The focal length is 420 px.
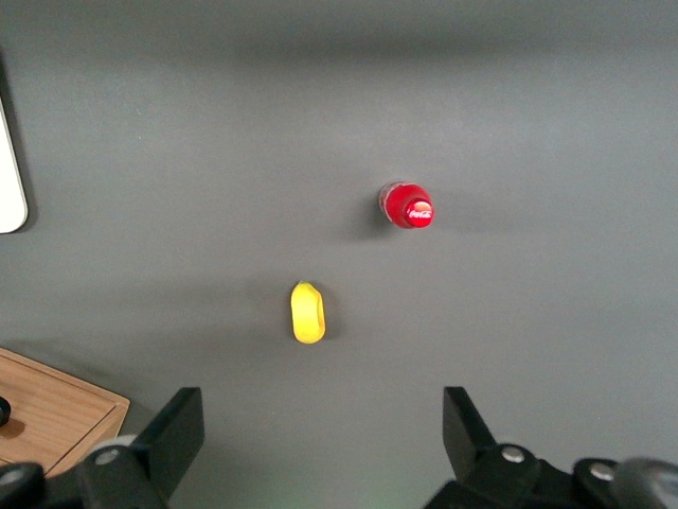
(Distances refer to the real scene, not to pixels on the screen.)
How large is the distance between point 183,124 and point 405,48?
0.299 m

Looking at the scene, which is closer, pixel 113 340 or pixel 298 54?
pixel 298 54

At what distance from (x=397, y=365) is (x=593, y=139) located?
414mm

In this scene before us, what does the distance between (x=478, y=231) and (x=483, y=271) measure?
60 millimetres

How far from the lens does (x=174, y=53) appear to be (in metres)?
0.524

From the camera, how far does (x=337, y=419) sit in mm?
645

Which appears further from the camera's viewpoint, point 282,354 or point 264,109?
point 282,354

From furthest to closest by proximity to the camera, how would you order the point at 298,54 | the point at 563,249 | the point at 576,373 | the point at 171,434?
the point at 576,373
the point at 563,249
the point at 298,54
the point at 171,434

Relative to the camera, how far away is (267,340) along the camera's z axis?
0.614 m

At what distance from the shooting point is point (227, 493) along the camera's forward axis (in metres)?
0.667

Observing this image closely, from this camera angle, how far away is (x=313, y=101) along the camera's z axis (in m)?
0.543

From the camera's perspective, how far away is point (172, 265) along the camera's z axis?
58.3 centimetres

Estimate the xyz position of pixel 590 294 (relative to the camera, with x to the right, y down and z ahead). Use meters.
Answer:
(0.358, 0.063, 0.617)

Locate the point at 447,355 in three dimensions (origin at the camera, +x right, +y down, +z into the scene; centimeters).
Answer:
(15.3, 15.6, 62.9)

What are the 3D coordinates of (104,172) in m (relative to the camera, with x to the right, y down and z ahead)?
(-0.315, -0.103, 0.553)

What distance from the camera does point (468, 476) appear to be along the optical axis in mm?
100

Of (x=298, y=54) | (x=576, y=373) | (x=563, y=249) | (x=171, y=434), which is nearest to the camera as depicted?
(x=171, y=434)

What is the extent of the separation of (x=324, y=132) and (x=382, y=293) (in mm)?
237

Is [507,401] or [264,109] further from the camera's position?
[507,401]

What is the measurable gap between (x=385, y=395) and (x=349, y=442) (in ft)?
0.319

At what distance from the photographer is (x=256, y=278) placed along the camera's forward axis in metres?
0.591

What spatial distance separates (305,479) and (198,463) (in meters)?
0.174

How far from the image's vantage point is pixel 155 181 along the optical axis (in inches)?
21.93
